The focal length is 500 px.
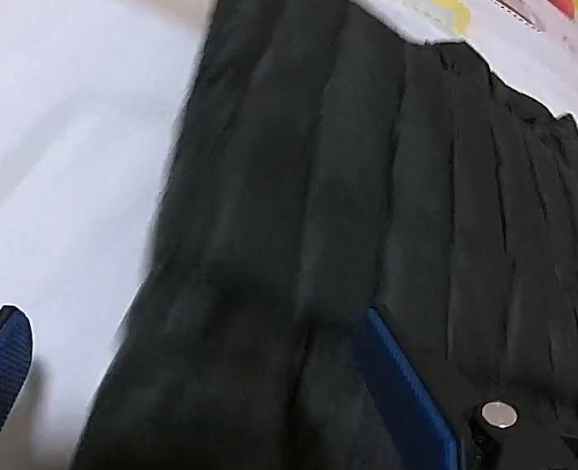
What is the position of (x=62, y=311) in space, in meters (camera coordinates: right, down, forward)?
(-0.077, 0.028, 0.160)

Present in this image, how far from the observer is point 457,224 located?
22.7cm

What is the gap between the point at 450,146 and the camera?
0.824 feet

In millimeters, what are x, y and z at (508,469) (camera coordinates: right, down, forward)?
(35, 35, 66)

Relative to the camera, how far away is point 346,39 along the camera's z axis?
0.837 ft

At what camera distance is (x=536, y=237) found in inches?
10.11

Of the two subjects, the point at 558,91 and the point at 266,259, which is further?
the point at 558,91

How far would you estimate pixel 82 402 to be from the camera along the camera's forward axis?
148mm

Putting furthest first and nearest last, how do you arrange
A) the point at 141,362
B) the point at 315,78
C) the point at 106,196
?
the point at 315,78 → the point at 106,196 → the point at 141,362

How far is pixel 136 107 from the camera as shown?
0.22 metres

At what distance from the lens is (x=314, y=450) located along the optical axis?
15.5 cm

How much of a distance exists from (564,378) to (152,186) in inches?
8.95

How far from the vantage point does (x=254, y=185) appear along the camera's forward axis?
0.18 m

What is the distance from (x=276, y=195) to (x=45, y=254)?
0.287 ft

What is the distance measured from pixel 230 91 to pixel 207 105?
1.2cm

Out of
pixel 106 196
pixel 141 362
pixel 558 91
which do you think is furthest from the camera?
pixel 558 91

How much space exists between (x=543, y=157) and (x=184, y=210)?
254 millimetres

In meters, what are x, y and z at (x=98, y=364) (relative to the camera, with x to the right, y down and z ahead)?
(-0.062, 0.045, 0.157)

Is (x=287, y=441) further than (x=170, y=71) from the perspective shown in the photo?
No

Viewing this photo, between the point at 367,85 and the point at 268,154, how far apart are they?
81 mm

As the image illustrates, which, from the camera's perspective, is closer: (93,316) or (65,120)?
(93,316)

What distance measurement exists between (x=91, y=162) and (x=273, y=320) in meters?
0.10

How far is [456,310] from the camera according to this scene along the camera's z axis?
20.8cm
